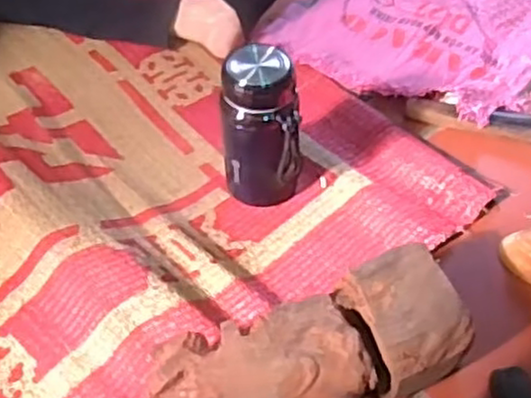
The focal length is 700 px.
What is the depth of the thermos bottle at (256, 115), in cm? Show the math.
Endpoints: (254, 42), (267, 206)
True span ~ 20.9 cm
Apparent span = sqrt((267 - 254)**2 + (206 - 42)**2) = 165 px
Distance from the camera = focal length * true span / apparent span = 700 * 20.9 / 165 = 88.7 cm
